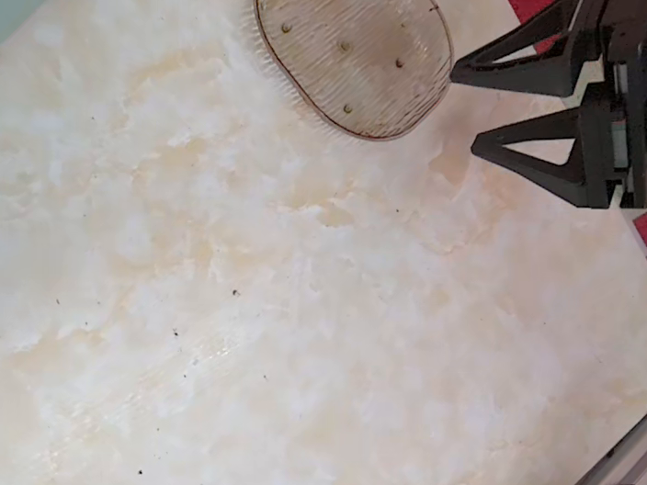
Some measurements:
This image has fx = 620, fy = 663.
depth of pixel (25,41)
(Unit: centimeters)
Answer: about 36 cm
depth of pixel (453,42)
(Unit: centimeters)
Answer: about 52 cm
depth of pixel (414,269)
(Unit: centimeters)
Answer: about 44 cm
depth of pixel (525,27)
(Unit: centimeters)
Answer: about 38 cm
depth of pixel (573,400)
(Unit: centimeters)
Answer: about 47 cm
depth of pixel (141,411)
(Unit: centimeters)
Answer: about 32 cm
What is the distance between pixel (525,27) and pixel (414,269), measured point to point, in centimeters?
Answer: about 15 cm
